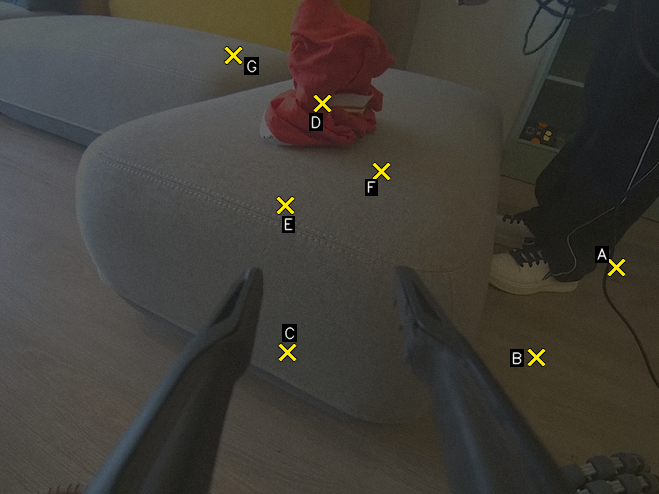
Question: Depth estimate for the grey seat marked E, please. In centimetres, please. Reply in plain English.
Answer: Roughly 36.0 cm.

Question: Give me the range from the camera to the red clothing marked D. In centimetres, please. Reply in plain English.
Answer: Looks like 41.1 cm.

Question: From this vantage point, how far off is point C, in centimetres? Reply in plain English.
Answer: Close to 41.2 cm.

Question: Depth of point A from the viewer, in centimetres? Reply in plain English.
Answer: Depth: 103.3 cm.

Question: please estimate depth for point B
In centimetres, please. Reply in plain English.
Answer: Around 71.0 cm.

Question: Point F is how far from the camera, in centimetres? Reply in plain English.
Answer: About 41.4 cm from the camera.

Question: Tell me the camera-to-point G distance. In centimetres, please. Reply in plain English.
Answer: That's 89.8 cm.

